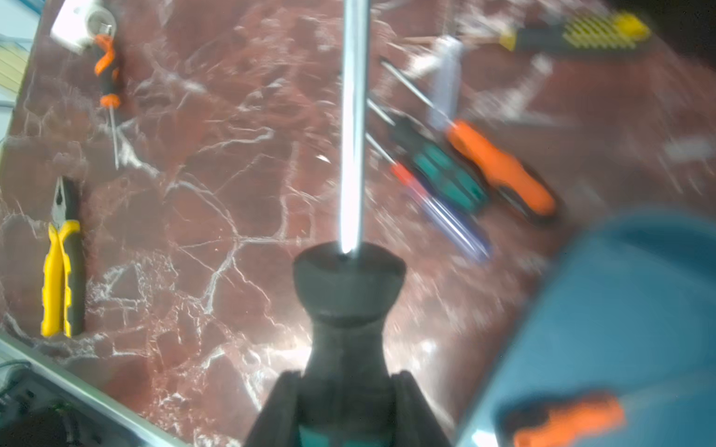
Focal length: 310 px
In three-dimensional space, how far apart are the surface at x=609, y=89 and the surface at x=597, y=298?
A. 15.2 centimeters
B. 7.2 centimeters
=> A
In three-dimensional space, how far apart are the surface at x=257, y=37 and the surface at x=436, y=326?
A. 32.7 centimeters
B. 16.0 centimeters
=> A
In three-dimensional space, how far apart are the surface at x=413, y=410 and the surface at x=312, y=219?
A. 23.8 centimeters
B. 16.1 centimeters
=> A
